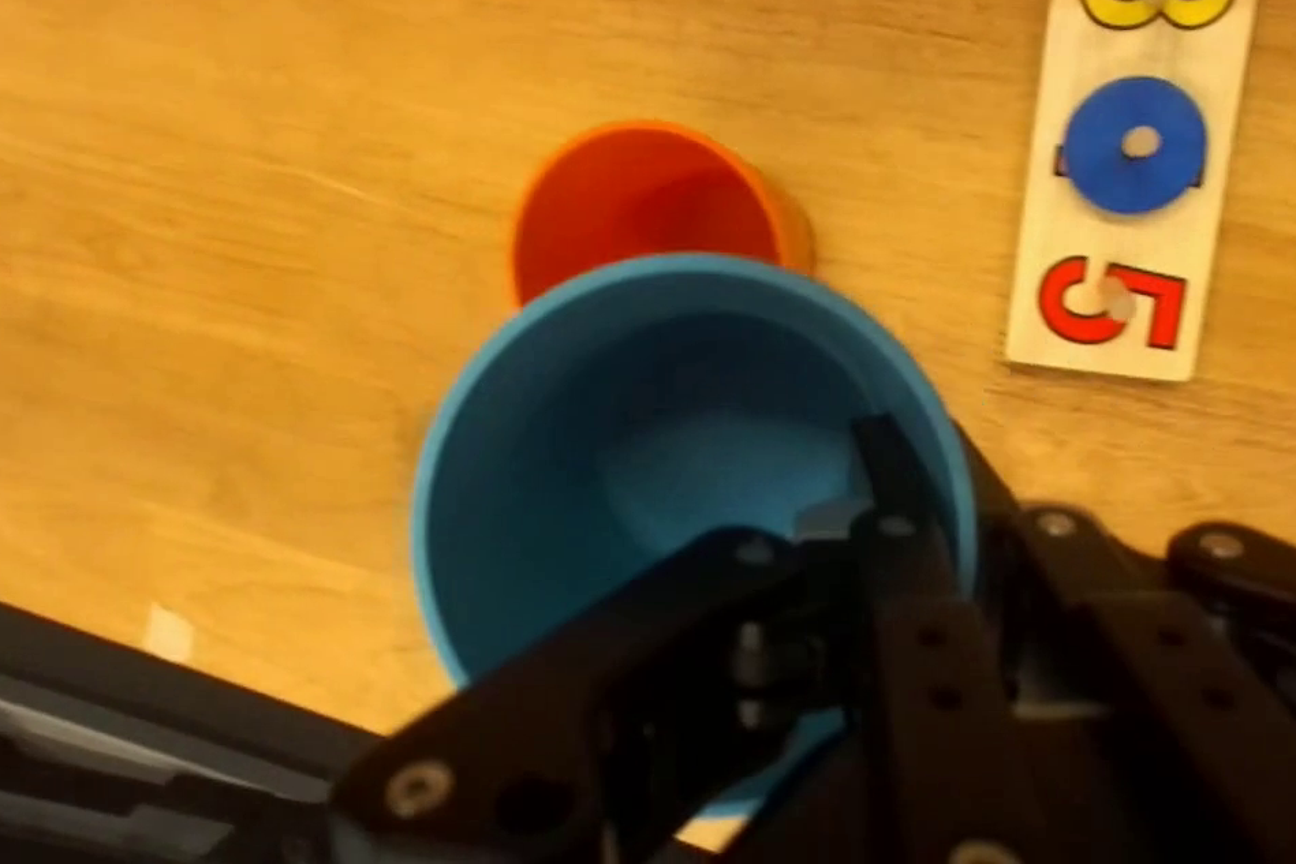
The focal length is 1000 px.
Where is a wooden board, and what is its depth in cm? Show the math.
Position in the image: (1160, 51)
Edge pixels: (1035, 108), (1234, 134)
Size in pixels = √((1234 − 1035)² + (134 − 108)²) = 201 px
Physical size ≈ 5.5 cm
Depth = focal length × physical size / size in pixels = 1000 × 5.5 / 201 = 27.4 cm
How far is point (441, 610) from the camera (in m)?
0.14
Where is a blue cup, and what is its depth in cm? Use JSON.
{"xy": [699, 456], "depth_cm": 20.3}
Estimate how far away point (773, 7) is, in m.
0.32
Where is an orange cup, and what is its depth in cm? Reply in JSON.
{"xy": [648, 204], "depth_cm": 32.2}
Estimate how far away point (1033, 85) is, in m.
0.30
